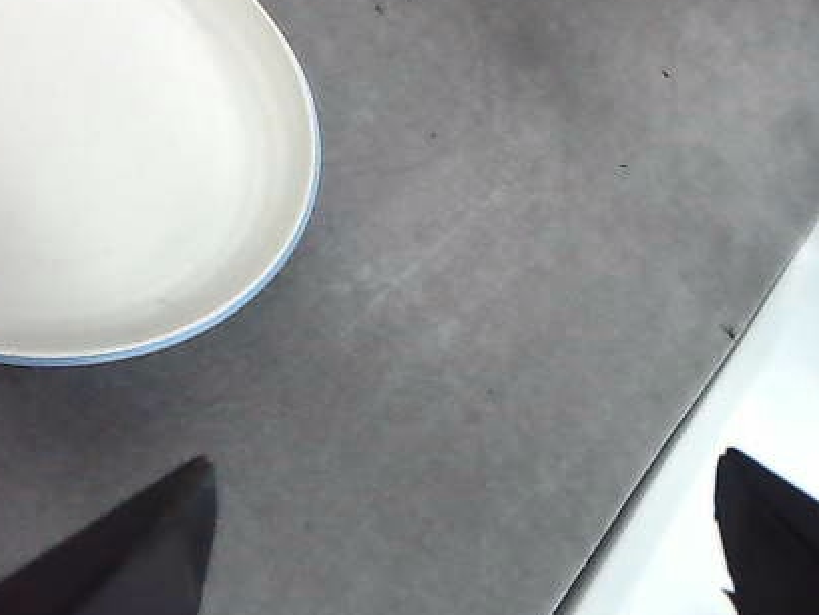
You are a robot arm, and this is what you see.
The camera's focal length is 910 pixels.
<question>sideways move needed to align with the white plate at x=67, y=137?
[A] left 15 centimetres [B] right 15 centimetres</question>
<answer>[A]</answer>
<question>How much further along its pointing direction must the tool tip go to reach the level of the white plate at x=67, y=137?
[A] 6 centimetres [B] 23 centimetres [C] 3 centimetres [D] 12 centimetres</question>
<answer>[B]</answer>
